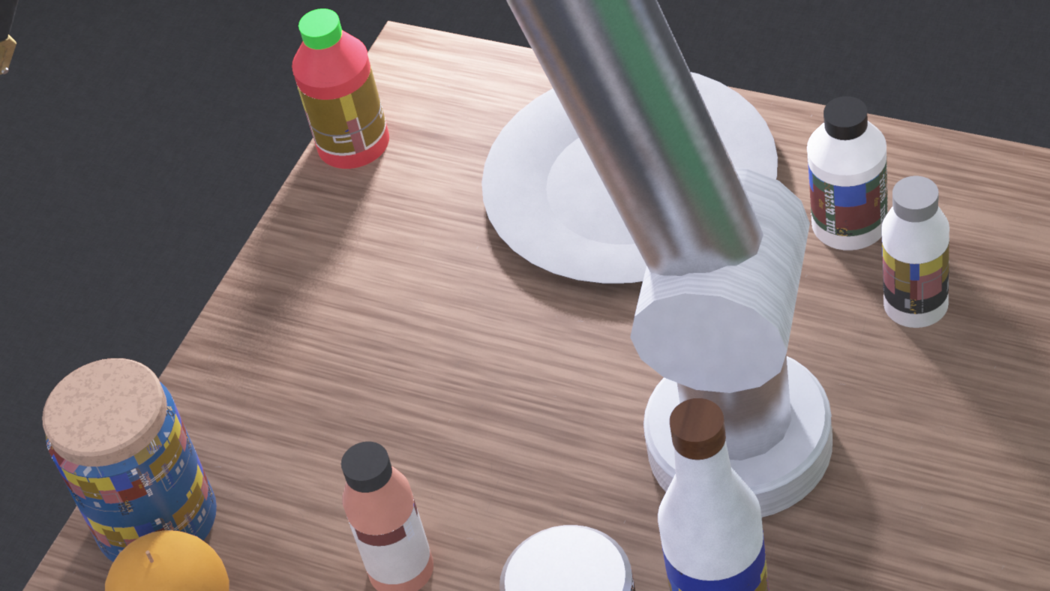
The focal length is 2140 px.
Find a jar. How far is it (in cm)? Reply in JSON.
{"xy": [126, 455], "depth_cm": 135.7}
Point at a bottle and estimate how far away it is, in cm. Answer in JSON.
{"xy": [385, 520], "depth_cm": 134.3}
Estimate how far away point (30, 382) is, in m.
2.816
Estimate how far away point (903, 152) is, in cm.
159.8
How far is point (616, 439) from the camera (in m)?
1.465
